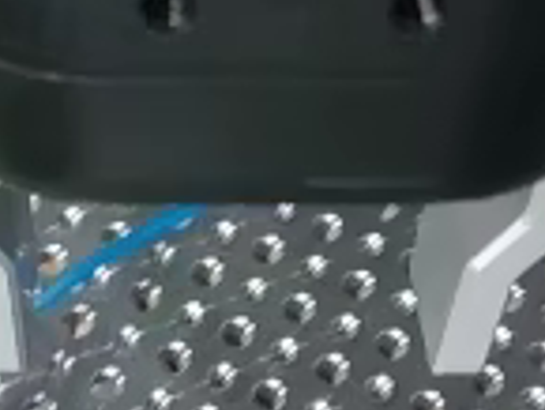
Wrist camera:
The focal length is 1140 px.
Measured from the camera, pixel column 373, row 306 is 33.3 centimetres away.
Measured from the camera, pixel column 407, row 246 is 34.4 centimetres away.
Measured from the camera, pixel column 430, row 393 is 32.4 centimetres away.
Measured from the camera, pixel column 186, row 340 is 31.4 centimetres away.
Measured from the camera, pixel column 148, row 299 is 31.8 centimetres away.
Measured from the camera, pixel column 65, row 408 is 29.7 centimetres away.
